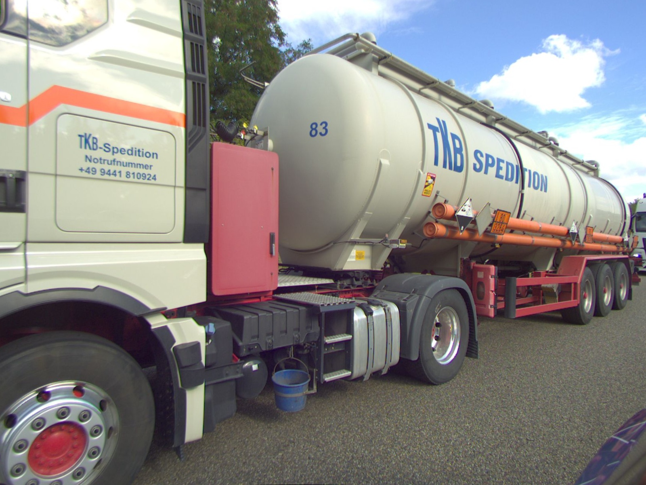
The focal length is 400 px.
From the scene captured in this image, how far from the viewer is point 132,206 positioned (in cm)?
214

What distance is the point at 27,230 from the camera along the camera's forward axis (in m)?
1.82

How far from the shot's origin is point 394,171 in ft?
13.3

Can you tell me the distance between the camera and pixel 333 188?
153 inches

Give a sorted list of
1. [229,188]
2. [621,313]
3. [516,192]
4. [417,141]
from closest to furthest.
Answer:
[229,188]
[417,141]
[516,192]
[621,313]

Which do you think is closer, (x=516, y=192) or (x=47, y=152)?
(x=47, y=152)

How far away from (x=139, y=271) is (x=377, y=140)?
2.49m

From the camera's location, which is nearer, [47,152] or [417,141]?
[47,152]

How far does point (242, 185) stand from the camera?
2.96 m

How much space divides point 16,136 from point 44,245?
0.50 metres

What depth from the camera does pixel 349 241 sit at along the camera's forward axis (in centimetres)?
418

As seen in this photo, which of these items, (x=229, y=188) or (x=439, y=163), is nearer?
(x=229, y=188)

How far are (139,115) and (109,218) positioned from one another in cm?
57

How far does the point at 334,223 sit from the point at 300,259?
921 mm

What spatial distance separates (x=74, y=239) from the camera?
1.96 meters

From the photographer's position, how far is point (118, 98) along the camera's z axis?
208 cm

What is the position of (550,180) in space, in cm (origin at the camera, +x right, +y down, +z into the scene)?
(367, -96, 669)

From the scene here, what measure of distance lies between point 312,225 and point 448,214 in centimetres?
152

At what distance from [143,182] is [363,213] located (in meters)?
2.34

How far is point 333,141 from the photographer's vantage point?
3797 mm

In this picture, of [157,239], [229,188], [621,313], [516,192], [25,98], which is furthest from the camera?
[621,313]

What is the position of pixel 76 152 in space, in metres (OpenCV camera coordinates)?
(-1.24, -0.44, 1.95)

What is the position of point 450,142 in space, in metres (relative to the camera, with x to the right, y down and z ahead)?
(1.46, -1.11, 4.66)
